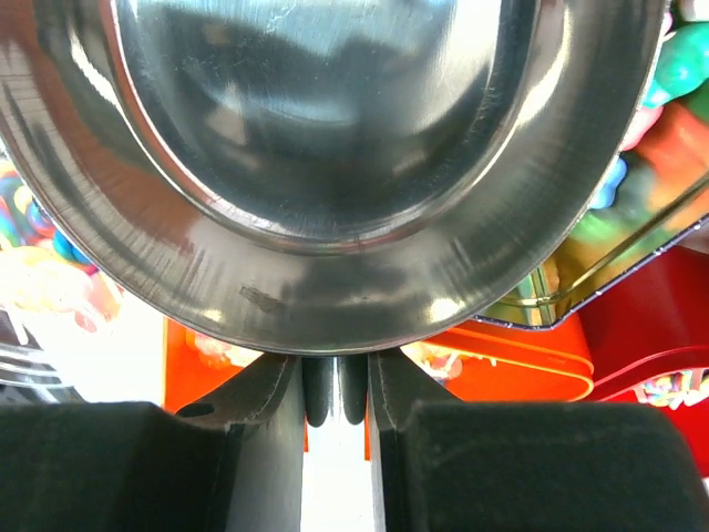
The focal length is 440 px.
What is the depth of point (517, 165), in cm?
10.6
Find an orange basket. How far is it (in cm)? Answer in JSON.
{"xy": [517, 351], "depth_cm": 17.0}
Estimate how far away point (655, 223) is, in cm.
12.0
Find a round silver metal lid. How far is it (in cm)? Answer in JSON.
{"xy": [308, 176], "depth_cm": 11.6}
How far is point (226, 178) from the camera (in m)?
0.12
